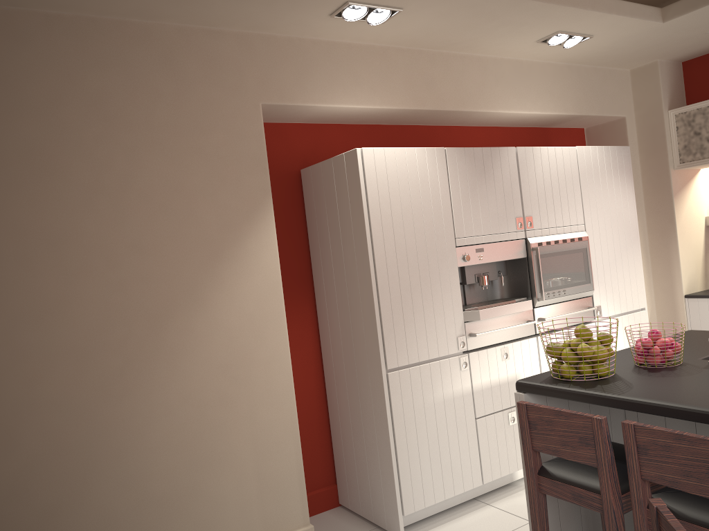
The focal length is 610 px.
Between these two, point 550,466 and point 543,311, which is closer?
point 550,466

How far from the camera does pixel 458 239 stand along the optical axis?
3841mm

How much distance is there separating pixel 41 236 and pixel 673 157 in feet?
15.8

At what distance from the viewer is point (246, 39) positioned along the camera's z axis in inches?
137

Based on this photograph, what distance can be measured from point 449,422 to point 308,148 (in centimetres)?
200

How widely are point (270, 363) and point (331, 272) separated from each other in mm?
731

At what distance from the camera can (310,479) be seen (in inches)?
159

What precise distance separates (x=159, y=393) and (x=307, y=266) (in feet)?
4.42

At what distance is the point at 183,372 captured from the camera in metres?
3.20

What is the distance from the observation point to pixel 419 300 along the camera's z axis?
144 inches

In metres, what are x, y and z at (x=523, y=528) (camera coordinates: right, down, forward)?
(0.97, 1.53, 3.51)

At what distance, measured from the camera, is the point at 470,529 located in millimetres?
3567

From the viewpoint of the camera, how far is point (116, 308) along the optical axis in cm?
305

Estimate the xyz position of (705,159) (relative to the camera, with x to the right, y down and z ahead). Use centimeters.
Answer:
(284, -83, 497)

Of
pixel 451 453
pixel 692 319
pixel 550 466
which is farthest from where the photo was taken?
pixel 692 319

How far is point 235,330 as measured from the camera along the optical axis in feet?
11.0

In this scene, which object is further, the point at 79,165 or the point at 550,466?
the point at 79,165

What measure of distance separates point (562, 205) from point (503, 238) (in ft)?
2.14

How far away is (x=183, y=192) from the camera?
325cm

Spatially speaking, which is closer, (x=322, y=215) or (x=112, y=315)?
(x=112, y=315)

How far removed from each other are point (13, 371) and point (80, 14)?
1.75 meters

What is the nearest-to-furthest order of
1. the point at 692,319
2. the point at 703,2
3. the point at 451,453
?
the point at 451,453 → the point at 703,2 → the point at 692,319

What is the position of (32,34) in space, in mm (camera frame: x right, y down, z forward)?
(-1525, -1078, 2912)
